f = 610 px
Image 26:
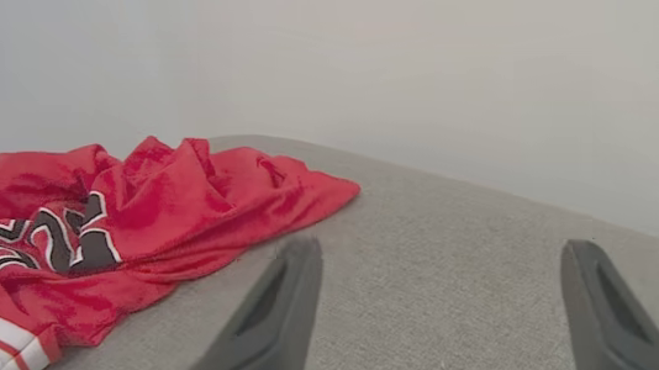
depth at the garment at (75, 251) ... 40.0 cm
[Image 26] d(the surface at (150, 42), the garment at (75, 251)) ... 66.4 cm
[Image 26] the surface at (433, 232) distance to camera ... 42.2 cm
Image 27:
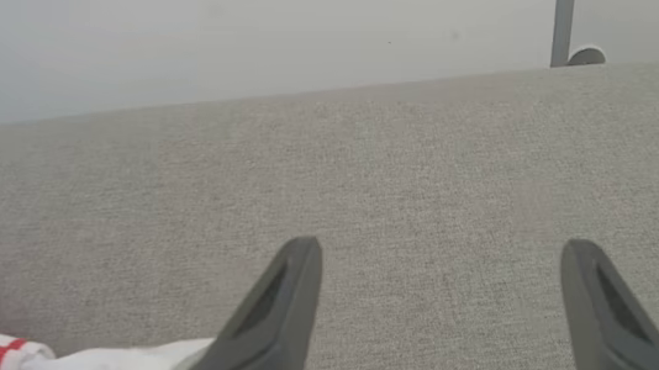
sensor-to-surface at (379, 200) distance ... 32.1 cm
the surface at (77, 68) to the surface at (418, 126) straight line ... 37.3 cm
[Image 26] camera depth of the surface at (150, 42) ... 99.8 cm
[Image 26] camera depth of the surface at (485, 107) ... 61.3 cm
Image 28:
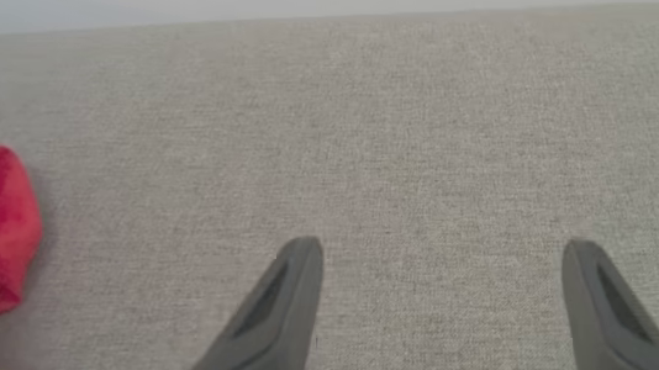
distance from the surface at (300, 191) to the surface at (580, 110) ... 13.7 cm
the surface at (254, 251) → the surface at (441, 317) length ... 7.8 cm
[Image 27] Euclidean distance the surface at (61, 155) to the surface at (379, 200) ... 20.3 cm
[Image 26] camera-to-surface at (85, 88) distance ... 99.7 cm
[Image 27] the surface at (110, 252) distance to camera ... 31.7 cm
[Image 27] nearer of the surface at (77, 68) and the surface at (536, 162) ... the surface at (536, 162)
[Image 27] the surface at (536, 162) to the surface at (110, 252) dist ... 22.3 cm
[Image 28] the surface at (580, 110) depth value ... 27.8 cm
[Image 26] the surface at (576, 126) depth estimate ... 55.0 cm
